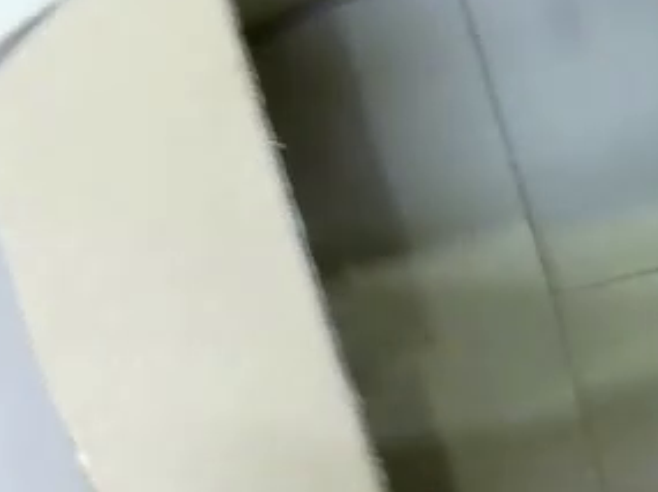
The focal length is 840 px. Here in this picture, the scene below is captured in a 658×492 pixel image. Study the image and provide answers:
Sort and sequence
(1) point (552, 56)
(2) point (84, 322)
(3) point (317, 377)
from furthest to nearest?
1. (1) point (552, 56)
2. (2) point (84, 322)
3. (3) point (317, 377)

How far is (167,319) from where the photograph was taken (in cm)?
18.9

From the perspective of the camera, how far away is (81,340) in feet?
0.707

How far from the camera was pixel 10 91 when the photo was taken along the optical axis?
0.214 meters

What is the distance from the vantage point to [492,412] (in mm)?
291

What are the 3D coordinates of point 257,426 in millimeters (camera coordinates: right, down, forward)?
(-16, 38, 177)

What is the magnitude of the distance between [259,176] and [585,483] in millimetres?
187

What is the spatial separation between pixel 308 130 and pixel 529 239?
0.089 metres

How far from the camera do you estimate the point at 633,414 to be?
0.268m

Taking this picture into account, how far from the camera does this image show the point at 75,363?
0.725 ft

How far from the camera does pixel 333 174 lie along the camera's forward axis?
0.302 metres

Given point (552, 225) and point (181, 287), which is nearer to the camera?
point (181, 287)

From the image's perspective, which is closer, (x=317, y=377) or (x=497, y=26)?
(x=317, y=377)

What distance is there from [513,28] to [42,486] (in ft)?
1.051

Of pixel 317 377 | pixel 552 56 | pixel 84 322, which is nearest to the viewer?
pixel 317 377

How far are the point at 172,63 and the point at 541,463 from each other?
197mm

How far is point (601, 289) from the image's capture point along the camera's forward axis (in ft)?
0.876

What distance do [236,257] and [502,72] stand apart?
13.9 centimetres

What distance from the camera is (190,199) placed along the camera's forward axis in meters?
0.174

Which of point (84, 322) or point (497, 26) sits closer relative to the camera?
point (84, 322)

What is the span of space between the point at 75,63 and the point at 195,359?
76mm

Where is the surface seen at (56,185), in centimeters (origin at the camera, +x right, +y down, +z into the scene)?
(-7.0, -1.6, 20.7)

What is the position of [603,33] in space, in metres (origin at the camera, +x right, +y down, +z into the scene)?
(0.086, -0.070, 0.253)
